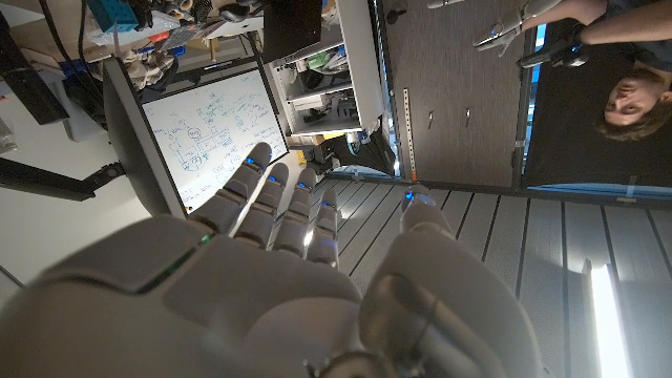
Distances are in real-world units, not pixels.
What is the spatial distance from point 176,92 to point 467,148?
248.1 centimetres

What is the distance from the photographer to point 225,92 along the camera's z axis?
193.7cm

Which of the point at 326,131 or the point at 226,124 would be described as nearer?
the point at 226,124

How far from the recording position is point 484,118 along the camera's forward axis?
2.018 m

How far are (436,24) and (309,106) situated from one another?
1311mm

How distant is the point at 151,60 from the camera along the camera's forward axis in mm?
1186

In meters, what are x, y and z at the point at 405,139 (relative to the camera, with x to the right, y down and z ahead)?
(0.800, -0.552, 2.501)

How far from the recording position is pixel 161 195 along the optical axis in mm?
473

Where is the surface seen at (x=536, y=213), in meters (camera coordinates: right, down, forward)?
(1.685, 0.145, 1.917)

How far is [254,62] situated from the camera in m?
2.118

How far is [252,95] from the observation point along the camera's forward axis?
2123mm

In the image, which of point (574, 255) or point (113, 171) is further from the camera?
point (574, 255)

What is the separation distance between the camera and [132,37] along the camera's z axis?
2.125 ft

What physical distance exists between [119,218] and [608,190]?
3.736 meters

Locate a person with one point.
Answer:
(630, 95)

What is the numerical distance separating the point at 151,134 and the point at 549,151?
8.439 ft

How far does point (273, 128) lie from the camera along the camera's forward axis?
7.628 ft

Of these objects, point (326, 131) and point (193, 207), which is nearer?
point (193, 207)
